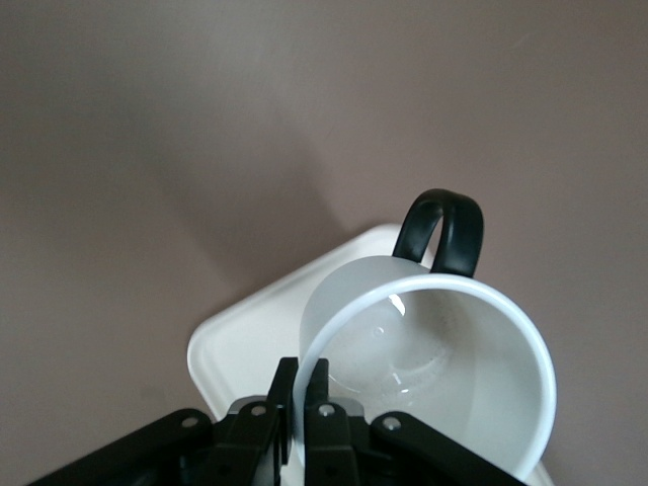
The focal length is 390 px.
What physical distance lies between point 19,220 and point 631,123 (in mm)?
532

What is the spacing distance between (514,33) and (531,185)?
0.432ft

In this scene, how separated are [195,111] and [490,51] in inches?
10.12

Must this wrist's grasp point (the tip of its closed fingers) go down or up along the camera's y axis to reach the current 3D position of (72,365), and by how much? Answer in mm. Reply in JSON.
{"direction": "down", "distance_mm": 38}

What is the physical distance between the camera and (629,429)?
353 millimetres

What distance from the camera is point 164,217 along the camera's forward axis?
1.083ft

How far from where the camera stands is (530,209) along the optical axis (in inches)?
13.46

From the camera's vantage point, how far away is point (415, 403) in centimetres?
19.4

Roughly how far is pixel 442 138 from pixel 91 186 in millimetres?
300

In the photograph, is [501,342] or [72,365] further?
[72,365]

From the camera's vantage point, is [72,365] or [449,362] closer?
[449,362]

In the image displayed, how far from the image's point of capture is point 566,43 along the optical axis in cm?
33.8

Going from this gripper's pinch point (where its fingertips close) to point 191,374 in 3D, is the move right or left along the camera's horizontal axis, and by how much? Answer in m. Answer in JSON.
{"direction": "left", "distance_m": 0.103}

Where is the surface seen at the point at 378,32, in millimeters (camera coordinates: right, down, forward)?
(43, -182, 331)

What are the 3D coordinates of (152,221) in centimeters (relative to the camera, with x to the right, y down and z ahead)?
(-14.7, -2.2, 33.0)

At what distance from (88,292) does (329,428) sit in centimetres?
30.0

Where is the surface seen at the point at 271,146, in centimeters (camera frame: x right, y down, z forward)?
(-4.7, -8.5, 33.1)

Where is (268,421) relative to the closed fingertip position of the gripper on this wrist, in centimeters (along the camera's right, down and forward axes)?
(-0.7, -1.2, -5.1)

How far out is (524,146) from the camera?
340mm

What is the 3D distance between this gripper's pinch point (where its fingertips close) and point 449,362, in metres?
0.074

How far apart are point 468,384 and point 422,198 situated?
88 mm

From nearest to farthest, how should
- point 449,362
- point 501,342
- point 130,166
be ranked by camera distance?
point 501,342
point 449,362
point 130,166

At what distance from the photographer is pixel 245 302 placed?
32.9 cm

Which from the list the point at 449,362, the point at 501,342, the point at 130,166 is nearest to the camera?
the point at 501,342

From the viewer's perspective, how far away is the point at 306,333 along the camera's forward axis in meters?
0.144

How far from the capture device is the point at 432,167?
1.106ft

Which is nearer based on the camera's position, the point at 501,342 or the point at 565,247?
the point at 501,342
